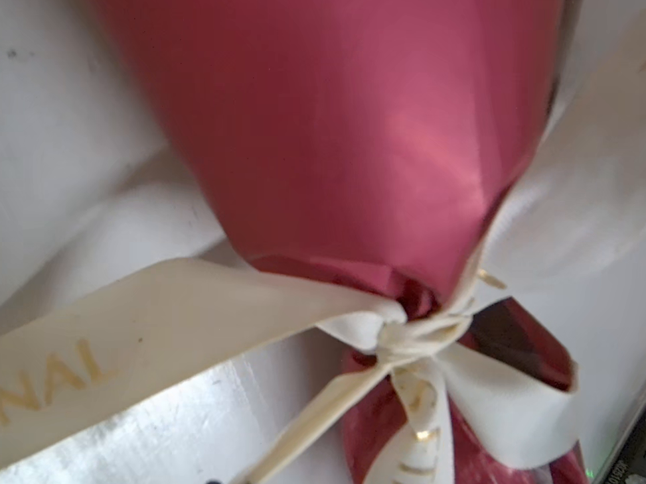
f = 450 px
### Give me the range from the camera to pixel (242,459). Use millimeters. No need to be exact. Reply in plain English.
It's about 138 millimetres away.

### Which one is closer up, pixel (396,377) or pixel (88,67)? Reply in plain English.
Pixel (88,67) is closer to the camera.

### Given 40 millimetres, is pixel (552,209) nearer the camera than that? Yes or no?
No.

### How far into the scene is pixel (516,255), counting from the camera? Use millimeters. No need to be exact. Reply in plain English.
About 100 millimetres from the camera.

